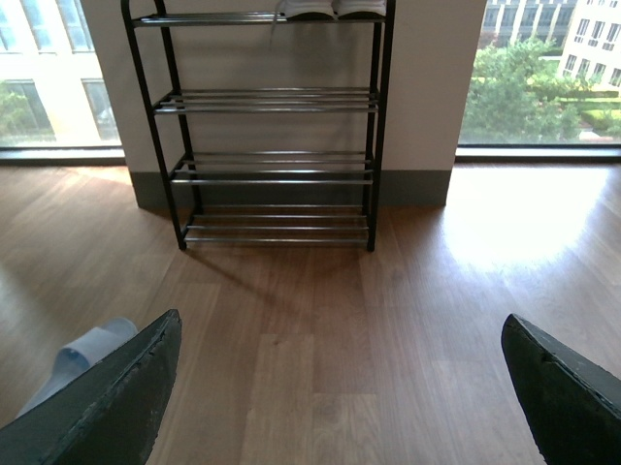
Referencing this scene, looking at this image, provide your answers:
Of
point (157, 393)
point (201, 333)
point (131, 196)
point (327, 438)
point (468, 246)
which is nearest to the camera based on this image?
point (157, 393)

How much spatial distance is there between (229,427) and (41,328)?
0.461m

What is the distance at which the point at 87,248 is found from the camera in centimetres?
100.0

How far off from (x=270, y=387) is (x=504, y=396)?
39.0cm

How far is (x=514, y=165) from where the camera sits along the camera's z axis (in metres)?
1.427

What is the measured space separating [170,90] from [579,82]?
4.364ft

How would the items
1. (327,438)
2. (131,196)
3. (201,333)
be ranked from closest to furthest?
(327,438)
(201,333)
(131,196)

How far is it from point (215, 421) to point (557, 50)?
147.4 centimetres

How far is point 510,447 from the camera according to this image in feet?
1.851

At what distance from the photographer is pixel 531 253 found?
96.5 cm

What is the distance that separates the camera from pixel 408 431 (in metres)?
0.589

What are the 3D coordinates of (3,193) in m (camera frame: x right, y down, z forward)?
(-1.028, -0.147, 1.279)

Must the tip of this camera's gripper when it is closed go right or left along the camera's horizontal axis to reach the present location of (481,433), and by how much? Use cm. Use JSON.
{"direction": "right", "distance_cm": 25.2}

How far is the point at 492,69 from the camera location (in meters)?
1.292

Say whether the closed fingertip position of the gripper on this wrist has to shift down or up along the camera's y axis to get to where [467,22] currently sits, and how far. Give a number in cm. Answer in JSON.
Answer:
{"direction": "up", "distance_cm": 52.0}

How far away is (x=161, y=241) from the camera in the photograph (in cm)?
102.1

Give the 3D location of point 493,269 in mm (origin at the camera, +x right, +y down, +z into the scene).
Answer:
(432, 77, 912)

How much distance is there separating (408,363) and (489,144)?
1057 millimetres

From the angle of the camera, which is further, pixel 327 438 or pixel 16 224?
pixel 16 224

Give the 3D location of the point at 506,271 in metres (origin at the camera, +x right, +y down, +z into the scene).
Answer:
(0.459, 0.081, 0.904)

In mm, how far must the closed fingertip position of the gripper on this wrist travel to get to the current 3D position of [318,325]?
692

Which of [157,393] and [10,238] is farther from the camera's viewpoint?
[10,238]

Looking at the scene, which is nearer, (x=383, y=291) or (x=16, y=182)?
(x=383, y=291)

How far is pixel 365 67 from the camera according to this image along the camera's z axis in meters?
0.942

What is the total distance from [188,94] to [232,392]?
748 mm

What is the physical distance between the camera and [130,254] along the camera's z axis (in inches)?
38.45

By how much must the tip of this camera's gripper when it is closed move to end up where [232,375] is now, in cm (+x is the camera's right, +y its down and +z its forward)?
(-14.6, 22.1, 57.7)
